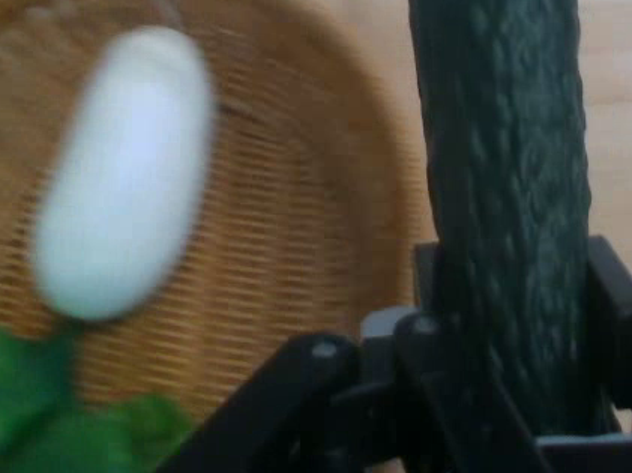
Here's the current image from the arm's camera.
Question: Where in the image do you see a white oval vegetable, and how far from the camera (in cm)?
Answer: (123, 174), 37 centimetres

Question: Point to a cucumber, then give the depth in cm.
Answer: (493, 81), 15 centimetres

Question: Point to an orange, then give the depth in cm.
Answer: I can't answer that: there isn't an orange in the photo.

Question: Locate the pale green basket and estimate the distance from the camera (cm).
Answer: This photo doesn't show any pale green basket.

